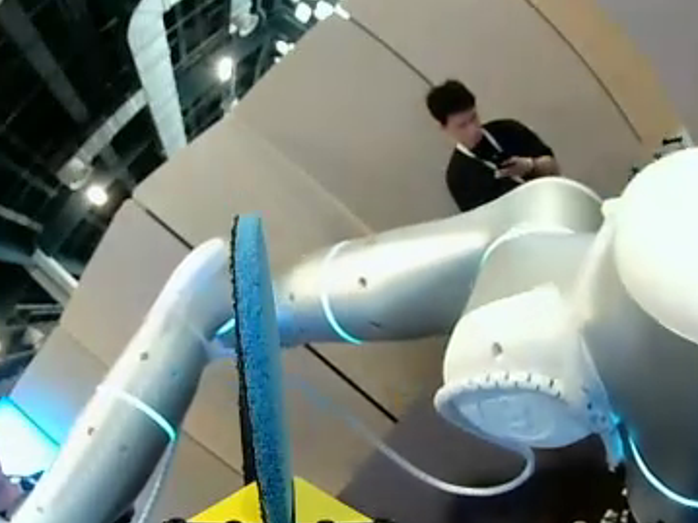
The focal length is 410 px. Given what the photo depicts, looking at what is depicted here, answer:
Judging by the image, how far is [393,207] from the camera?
2024 mm

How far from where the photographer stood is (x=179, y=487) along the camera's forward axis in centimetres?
169.5

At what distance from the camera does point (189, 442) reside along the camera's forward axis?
1.781 meters

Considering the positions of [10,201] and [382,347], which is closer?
[382,347]

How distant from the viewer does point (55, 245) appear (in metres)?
5.054

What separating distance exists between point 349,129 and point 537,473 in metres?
1.740

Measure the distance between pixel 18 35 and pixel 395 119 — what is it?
12.767 feet

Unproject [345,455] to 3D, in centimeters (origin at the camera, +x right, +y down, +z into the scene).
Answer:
(0.2, 88.0, 172.4)

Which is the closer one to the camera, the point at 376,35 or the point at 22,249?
the point at 376,35

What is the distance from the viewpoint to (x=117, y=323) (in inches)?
64.36

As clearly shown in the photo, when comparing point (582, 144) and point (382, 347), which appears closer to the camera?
point (382, 347)

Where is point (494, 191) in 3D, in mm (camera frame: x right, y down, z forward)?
(632, -315, 1685)

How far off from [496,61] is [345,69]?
2.662 ft

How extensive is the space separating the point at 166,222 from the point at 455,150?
4.261 feet

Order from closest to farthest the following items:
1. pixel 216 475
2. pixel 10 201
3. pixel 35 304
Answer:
1. pixel 216 475
2. pixel 10 201
3. pixel 35 304

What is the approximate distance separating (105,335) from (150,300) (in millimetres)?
320

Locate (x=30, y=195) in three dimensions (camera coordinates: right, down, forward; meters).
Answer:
(-4.574, -1.205, 4.662)

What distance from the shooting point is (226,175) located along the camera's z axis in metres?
1.755

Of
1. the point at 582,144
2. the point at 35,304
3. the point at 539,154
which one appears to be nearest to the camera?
the point at 539,154

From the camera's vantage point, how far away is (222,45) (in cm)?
537.8

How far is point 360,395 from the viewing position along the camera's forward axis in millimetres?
1766

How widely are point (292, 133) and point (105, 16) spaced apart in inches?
150.05

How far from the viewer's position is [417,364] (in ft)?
6.320
